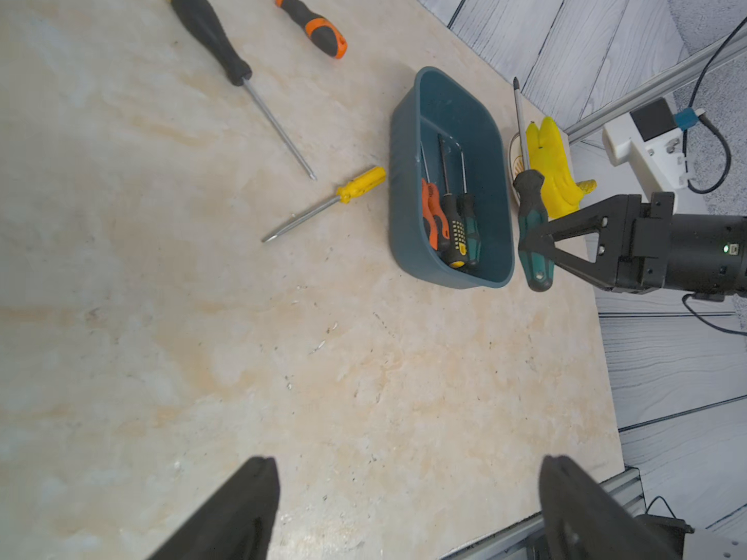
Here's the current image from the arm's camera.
Along the gripper's pointing direction, the black-and-green-handled screwdriver @ (533,216) lies ahead of the fingertips by 228 mm.
Relative to the end effector, the black-and-green-handled screwdriver @ (533,216) falls on the right.
